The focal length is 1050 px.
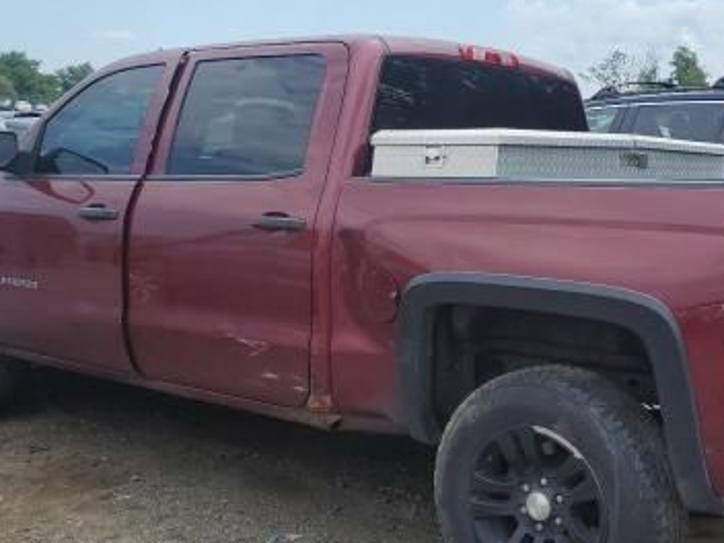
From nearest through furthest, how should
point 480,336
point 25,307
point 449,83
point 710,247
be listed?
1. point 710,247
2. point 480,336
3. point 449,83
4. point 25,307

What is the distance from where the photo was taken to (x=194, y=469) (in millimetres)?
4762

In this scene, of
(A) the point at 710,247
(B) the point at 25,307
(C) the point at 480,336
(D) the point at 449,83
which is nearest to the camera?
(A) the point at 710,247

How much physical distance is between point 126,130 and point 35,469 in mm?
1582

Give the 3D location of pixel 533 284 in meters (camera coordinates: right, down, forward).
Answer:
(0.51, 0.04, 3.07)

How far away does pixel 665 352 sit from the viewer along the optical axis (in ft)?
9.27

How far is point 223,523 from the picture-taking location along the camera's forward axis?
4169mm

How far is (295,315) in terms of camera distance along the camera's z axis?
377 centimetres

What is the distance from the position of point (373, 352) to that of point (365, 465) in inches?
52.7

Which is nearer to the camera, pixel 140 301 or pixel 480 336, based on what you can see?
pixel 480 336

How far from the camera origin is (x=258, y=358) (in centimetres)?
392

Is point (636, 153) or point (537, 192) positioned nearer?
point (537, 192)

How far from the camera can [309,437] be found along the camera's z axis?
5.14 metres

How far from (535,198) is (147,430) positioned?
290 centimetres

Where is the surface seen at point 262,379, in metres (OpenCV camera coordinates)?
(-0.37, 0.40, 3.92)

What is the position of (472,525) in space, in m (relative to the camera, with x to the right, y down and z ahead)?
(0.35, 0.81, 3.31)

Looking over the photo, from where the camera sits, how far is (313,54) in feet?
13.2

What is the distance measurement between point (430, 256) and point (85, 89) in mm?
2296

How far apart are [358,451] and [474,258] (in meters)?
1.96

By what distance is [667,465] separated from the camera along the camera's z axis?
9.64ft

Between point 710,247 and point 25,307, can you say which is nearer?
point 710,247

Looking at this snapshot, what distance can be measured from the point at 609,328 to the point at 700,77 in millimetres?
34683

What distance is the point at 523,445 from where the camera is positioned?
321cm
